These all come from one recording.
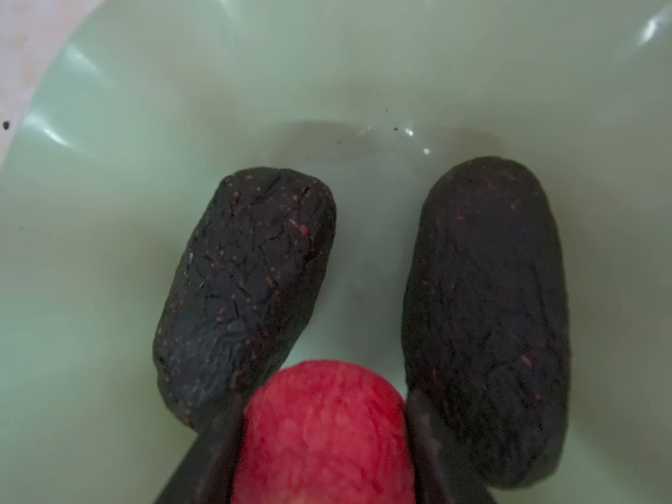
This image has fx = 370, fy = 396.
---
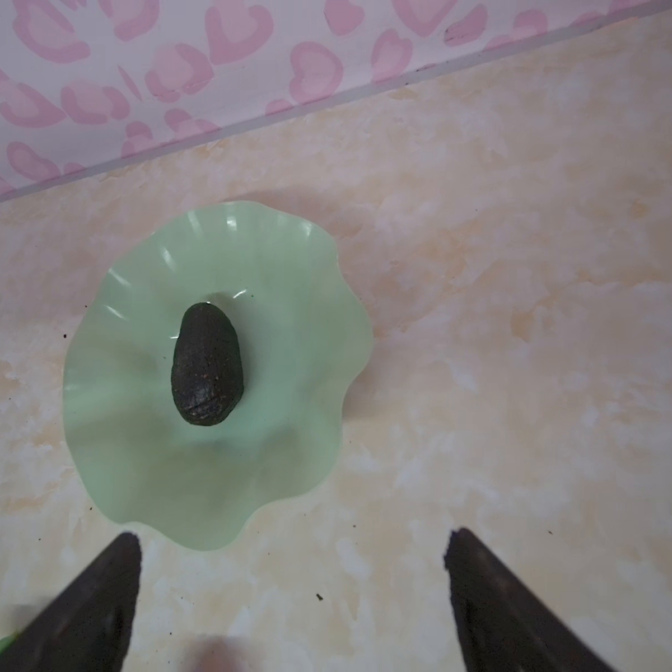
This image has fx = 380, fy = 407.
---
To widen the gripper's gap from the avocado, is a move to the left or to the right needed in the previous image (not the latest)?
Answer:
Left
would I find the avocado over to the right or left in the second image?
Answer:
Left
